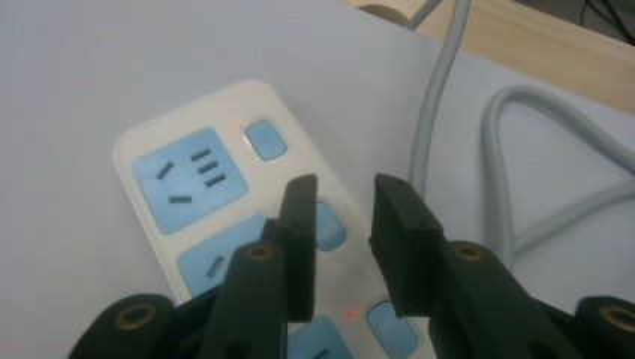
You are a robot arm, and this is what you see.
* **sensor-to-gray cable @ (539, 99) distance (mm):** 184
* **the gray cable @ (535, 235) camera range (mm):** 150
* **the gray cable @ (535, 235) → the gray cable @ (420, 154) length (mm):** 69
